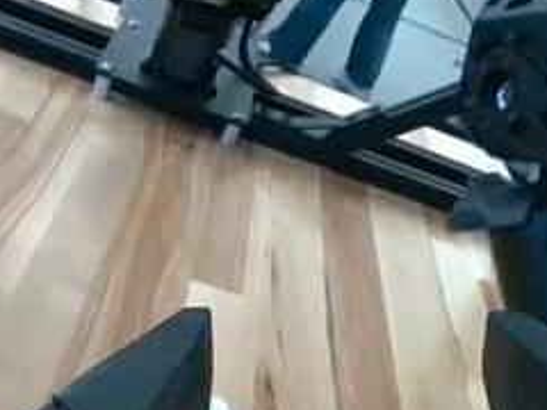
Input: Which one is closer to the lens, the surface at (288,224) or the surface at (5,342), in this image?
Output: surface at (5,342)
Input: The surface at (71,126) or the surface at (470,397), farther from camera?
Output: surface at (71,126)
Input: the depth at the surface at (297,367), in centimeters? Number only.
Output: 41.4
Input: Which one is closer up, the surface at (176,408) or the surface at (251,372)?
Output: surface at (176,408)
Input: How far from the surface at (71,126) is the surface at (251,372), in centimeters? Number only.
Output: 24.0
